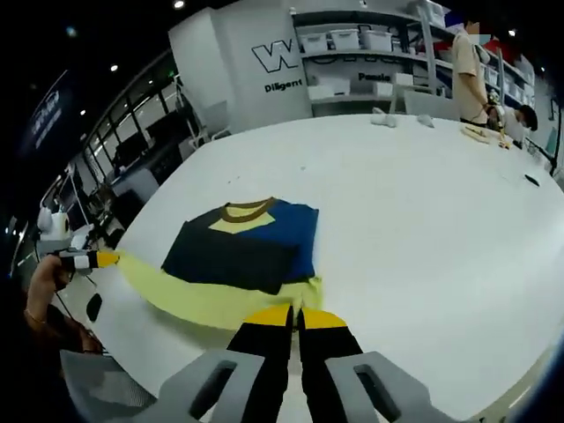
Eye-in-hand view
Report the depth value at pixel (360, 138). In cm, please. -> 60.2 cm
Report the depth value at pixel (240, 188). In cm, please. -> 50.7 cm
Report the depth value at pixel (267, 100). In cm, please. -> 219.2 cm
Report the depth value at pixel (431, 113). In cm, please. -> 76.5 cm
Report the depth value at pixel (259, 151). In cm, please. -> 69.0 cm
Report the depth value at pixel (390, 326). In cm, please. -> 18.8 cm
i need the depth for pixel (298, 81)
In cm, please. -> 198.7 cm
